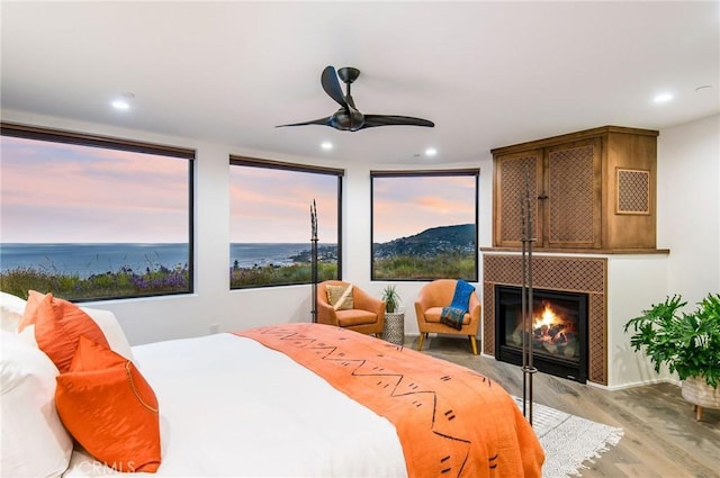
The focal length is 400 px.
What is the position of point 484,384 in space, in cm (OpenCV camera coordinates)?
(58, 68, 185)

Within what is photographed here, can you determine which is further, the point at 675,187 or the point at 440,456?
the point at 675,187

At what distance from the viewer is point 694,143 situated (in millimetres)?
3650

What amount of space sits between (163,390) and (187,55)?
1.89 metres

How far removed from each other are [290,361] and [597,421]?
2.41 metres

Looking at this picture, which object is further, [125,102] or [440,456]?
[125,102]

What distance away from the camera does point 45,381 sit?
47.7 inches

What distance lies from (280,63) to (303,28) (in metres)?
0.45

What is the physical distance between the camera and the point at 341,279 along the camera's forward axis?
564 cm

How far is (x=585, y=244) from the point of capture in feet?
12.9

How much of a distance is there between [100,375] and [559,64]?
2.83 m

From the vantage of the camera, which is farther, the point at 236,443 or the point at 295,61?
the point at 295,61

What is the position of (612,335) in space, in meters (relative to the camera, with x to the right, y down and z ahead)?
(2.38, 0.91, 3.73)

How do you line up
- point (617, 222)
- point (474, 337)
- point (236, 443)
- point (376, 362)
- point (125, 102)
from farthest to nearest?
1. point (474, 337)
2. point (617, 222)
3. point (125, 102)
4. point (376, 362)
5. point (236, 443)

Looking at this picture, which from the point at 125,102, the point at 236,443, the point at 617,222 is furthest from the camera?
the point at 617,222

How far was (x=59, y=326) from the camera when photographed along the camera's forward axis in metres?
1.47

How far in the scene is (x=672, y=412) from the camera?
314 centimetres

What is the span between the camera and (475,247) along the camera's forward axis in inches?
223

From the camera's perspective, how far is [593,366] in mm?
3799

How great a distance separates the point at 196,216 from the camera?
450 centimetres

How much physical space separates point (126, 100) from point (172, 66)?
0.88 m

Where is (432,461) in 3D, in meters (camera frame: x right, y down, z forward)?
(0.27, 0.82, 1.45)

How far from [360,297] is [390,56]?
341cm
